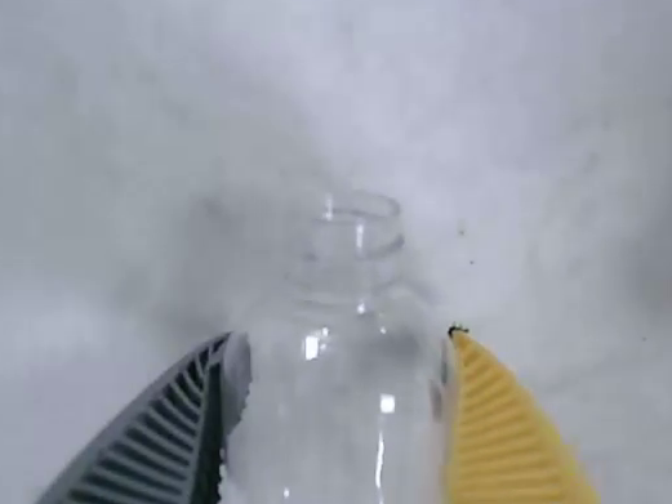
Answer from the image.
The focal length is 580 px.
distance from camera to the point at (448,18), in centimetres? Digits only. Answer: 11.6
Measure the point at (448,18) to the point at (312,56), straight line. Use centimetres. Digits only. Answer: 2.7
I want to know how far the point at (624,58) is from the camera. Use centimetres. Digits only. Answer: 12.0
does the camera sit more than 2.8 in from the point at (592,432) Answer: Yep.
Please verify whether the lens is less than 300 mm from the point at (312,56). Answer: Yep.
